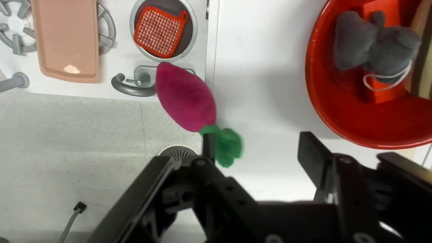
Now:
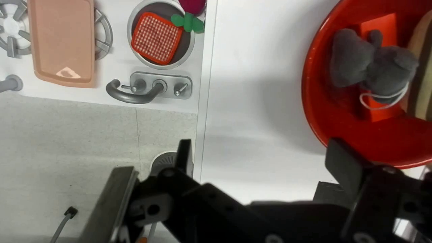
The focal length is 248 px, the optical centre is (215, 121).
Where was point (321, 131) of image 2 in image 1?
[326, 112]
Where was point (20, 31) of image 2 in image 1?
[24, 29]
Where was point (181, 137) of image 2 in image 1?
[187, 131]
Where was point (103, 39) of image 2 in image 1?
[106, 34]
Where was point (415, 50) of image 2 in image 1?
[418, 29]
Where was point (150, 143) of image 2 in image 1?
[155, 138]
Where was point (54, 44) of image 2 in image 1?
[58, 40]
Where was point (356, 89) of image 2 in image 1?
[360, 71]
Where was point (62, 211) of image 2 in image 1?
[71, 206]
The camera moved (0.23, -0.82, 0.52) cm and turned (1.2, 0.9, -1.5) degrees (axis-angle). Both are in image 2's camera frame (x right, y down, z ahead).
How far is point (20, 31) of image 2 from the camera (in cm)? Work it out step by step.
In image 1: (24, 29)
Lens distortion: small
Corrected for the turn = (24, 29) rotated by (-1.2, -0.9, 1.5) degrees = (22, 29)
Shift in x = 22 - 20 = 2 px, too small to triangulate
Depth by eye ≈ 58.3 cm
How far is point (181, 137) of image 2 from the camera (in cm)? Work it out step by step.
In image 1: (187, 131)
Lens distortion: small
Corrected for the turn = (187, 131) rotated by (-1.2, -0.9, 1.5) degrees = (183, 135)
Shift in x = 183 - 181 = 2 px, too small to triangulate
Depth by eye ≈ 120.5 cm
